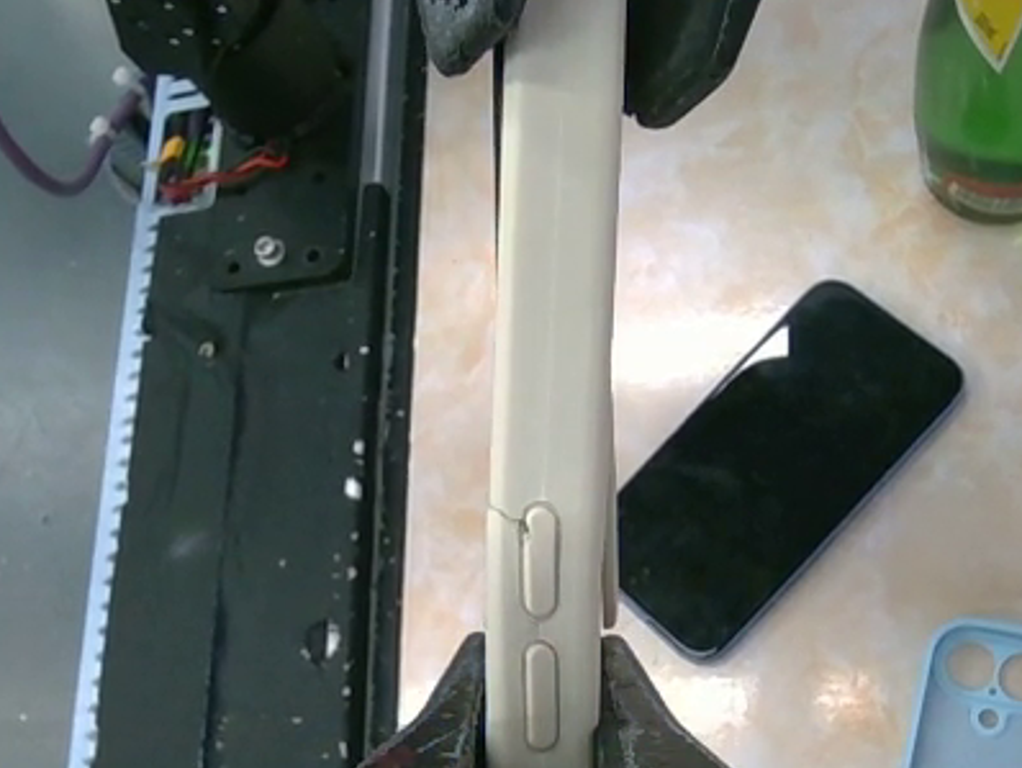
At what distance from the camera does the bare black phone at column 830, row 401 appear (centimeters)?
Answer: It's about 37.4 centimeters away.
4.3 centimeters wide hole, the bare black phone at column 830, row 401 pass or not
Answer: No
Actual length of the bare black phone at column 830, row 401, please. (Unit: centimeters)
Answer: It measures roughly 14.5 centimeters.
